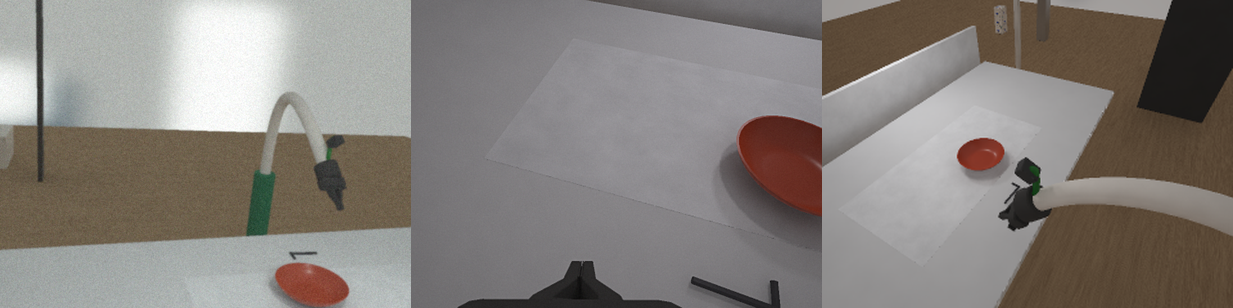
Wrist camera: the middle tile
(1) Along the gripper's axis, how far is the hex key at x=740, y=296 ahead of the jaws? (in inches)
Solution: 3.6 inches
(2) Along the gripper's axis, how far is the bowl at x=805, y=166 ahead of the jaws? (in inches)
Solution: 8.4 inches
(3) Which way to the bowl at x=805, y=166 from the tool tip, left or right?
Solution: right
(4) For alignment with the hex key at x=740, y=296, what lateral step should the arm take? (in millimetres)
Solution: 138 millimetres right
